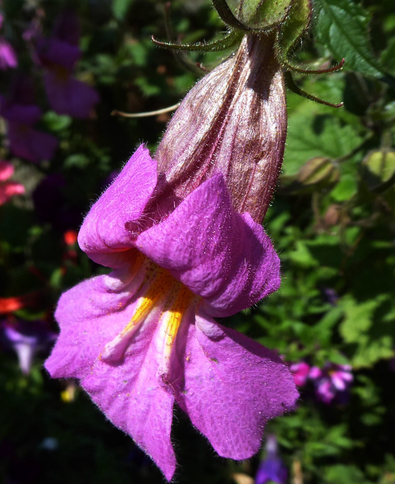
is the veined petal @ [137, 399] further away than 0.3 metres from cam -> no
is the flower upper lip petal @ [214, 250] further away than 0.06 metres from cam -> yes
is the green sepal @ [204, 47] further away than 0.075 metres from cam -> yes
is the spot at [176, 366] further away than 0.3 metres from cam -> no
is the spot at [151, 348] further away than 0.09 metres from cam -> yes
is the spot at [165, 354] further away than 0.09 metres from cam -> yes
